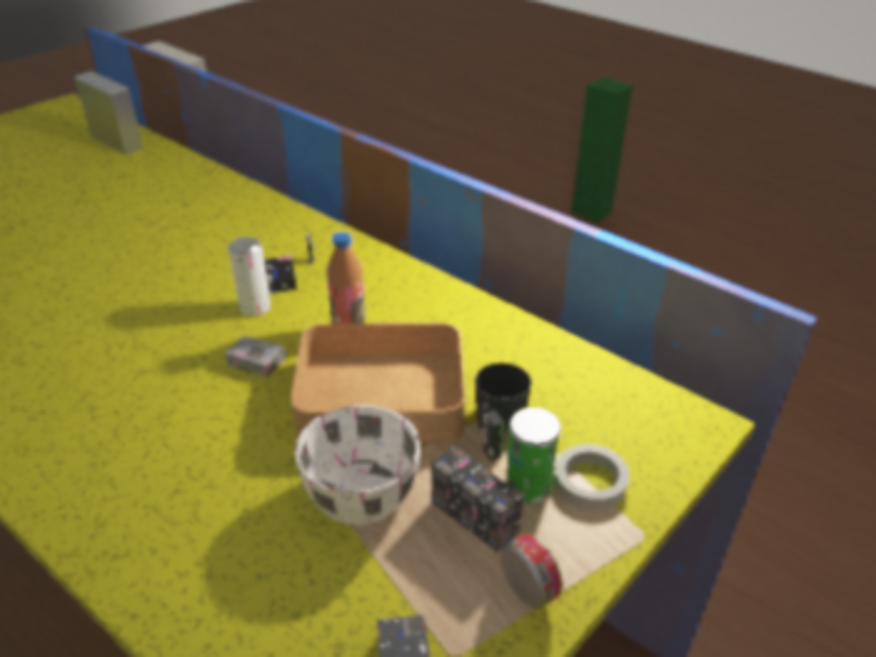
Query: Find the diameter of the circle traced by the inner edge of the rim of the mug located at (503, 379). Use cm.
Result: 8.3 cm
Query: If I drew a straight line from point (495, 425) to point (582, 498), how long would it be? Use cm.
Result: 15.4 cm
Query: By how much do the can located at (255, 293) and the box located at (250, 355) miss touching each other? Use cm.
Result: 8.5 cm
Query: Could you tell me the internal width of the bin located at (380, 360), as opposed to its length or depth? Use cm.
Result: 20.6 cm
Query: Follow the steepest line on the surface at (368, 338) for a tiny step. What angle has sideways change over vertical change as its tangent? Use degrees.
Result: 0°
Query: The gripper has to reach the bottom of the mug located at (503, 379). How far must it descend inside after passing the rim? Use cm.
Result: 6.7 cm
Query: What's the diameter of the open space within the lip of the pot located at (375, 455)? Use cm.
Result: 15.5 cm
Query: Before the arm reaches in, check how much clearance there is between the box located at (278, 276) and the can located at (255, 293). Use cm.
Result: 2.0 cm
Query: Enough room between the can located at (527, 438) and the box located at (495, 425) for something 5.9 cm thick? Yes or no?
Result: no
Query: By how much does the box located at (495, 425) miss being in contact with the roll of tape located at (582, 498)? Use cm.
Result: 8.1 cm
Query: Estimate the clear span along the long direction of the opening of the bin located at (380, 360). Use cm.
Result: 24.7 cm
